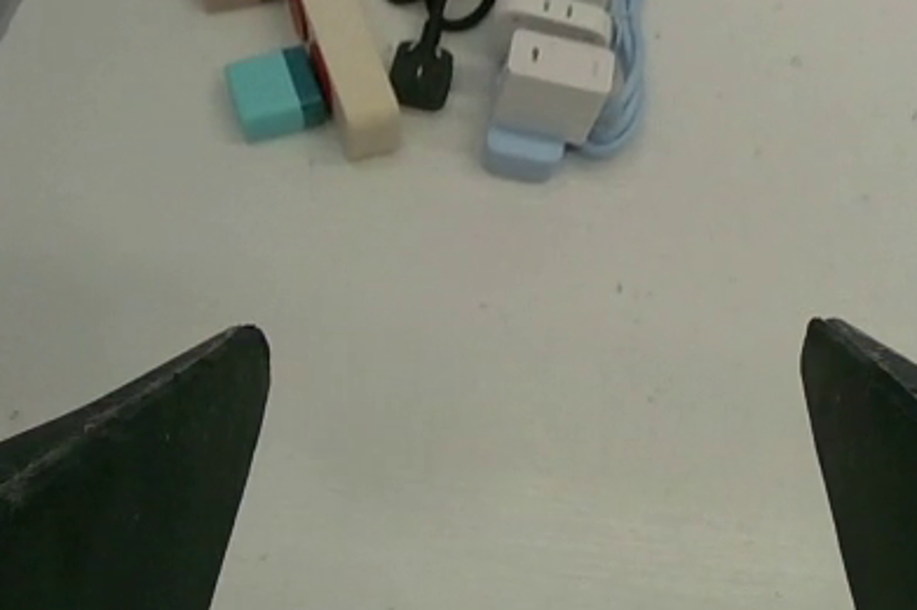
(1) gripper goes 0.4 m forward, fingertips short of the black plug?
a) No
b) Yes
Solution: a
(2) Are the fingers to the right of the black plug?
a) Yes
b) No
Solution: a
(3) so is the white socket block near (554, 80) more than 0.2 m from the fingertips in a straight line or what?
a) No
b) Yes
Solution: b
